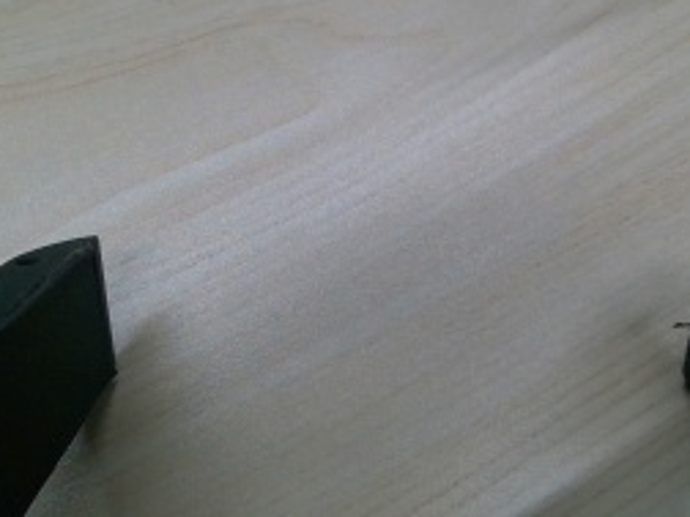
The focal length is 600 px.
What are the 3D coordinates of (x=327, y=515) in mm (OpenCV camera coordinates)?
(-3, 40, 94)

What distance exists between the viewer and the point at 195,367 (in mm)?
104

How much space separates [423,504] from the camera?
0.313 feet

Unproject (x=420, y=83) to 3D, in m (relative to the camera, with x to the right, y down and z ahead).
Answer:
(0.016, -0.038, 0.126)

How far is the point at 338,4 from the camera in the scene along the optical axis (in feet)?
0.44

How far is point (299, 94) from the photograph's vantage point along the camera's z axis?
0.411 ft

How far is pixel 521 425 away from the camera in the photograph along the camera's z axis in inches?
3.94

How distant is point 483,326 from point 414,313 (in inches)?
0.48

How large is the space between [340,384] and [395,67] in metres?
0.07

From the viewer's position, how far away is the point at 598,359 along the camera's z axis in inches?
4.09

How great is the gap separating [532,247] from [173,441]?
72 millimetres

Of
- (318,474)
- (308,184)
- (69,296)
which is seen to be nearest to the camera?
(69,296)

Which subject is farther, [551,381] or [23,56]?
[23,56]

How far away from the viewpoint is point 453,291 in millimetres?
108

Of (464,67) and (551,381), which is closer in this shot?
(551,381)

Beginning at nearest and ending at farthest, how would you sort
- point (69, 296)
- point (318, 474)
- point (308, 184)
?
point (69, 296)
point (318, 474)
point (308, 184)

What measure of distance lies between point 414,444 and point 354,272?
32 mm

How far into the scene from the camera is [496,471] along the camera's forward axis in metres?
0.10

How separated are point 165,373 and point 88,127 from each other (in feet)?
0.18

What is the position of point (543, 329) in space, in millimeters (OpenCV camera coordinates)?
(35, 13, 106)

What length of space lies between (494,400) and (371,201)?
4.3 centimetres

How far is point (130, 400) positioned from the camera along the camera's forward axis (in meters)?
0.10

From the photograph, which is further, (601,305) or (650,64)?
(650,64)
